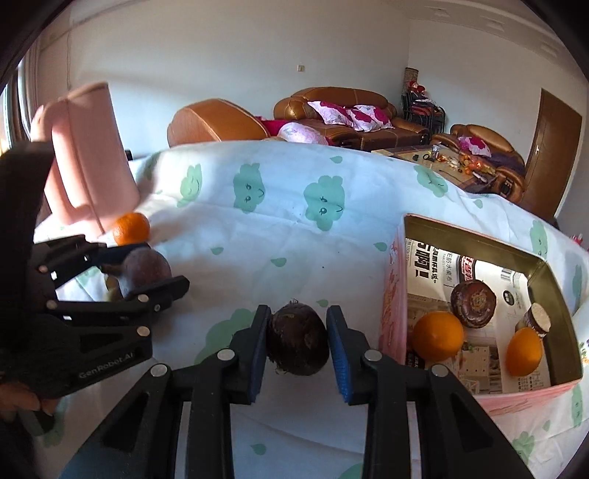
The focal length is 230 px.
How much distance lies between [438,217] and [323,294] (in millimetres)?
139

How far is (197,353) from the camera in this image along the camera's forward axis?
134mm

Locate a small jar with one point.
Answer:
(537, 318)

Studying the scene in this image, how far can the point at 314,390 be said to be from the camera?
0.12m

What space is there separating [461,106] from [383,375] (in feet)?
14.85

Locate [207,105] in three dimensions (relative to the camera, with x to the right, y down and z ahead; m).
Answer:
(-0.508, -0.839, 1.004)

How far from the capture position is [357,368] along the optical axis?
0.239 ft

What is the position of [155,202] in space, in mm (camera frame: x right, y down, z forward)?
(-214, -78, 286)

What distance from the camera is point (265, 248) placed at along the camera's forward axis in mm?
212

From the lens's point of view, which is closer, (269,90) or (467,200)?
(467,200)

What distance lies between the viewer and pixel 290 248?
0.21 m

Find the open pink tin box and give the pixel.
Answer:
[391,294]

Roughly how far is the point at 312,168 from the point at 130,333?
222 mm

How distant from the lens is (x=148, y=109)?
1437mm

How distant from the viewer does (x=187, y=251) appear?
20.9 cm

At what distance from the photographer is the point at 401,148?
157.6cm

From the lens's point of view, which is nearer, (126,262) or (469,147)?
(126,262)

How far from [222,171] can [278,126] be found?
1182 millimetres

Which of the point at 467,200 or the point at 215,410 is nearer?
the point at 215,410

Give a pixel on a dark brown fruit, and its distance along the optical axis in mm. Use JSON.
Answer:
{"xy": [297, 342], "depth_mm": 98}
